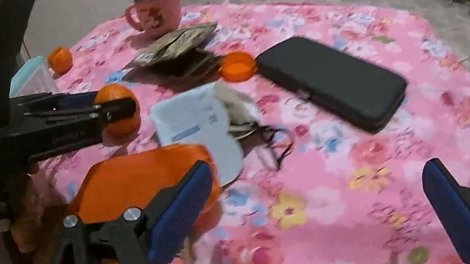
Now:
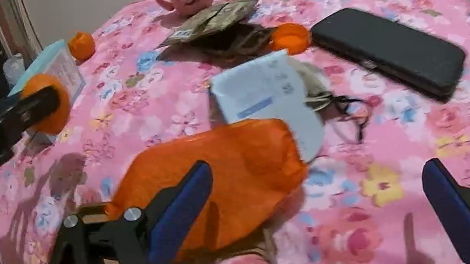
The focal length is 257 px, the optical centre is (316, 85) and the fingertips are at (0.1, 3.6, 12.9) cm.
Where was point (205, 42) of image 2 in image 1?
[163, 66]
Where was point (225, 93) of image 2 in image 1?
[161, 120]
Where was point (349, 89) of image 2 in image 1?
[279, 118]
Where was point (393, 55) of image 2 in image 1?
[328, 86]
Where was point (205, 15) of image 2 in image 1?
[167, 39]
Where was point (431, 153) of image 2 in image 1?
[344, 184]
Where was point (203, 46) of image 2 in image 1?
[161, 71]
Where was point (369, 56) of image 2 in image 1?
[303, 86]
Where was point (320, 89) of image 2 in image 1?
[245, 119]
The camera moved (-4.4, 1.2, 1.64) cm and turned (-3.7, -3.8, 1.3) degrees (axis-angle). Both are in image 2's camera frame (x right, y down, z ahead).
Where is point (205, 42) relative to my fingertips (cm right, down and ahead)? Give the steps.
Same point in image 1: (163, 66)
Lens distortion: too large to triangulate
Depth ≈ 25.4 cm
Right of the camera ≈ -11.9 cm
Down from the camera ≈ -4.7 cm
Offset = (right, down, depth) − fingertips = (-11.9, -4.7, 25.4) − (0.1, 3.6, 12.9) = (-12.0, -8.3, 12.5) cm
If I closed now, would that point be between the fingertips? no
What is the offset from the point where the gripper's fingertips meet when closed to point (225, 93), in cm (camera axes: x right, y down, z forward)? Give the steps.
Same point in image 1: (161, 120)
Lens distortion: too large to triangulate
Depth ≈ 15.1 cm
Right of the camera ≈ -5.6 cm
Down from the camera ≈ 0.5 cm
Offset = (right, down, depth) − fingertips = (-5.6, 0.5, 15.1) − (0.1, 3.6, 12.9) = (-5.7, -3.1, 2.2) cm
If I closed now, would that point be between the fingertips? no
